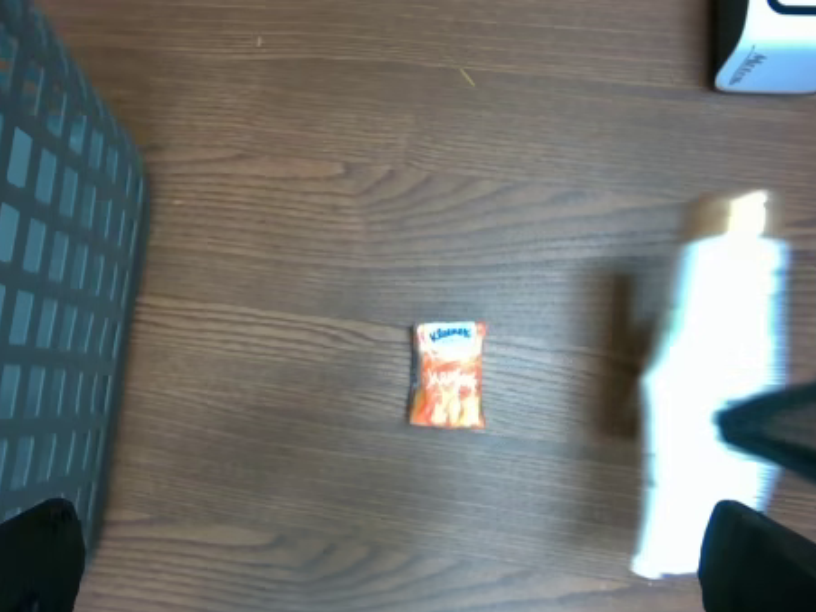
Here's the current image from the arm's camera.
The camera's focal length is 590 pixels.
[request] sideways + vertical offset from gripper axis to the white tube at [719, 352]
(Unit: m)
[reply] Right 0.181 m and down 0.078 m.
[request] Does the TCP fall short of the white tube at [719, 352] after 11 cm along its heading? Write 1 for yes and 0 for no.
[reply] 1
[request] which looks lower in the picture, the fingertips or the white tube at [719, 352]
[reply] The fingertips.
